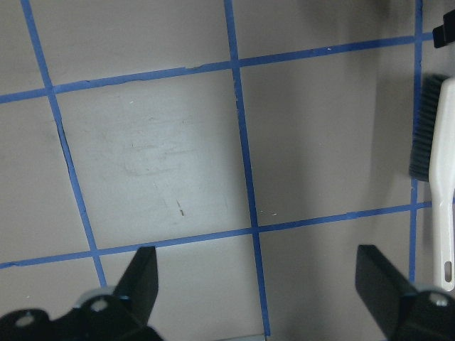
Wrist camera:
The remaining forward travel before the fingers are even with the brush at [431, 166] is 27.8 cm.
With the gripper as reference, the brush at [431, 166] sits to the right.
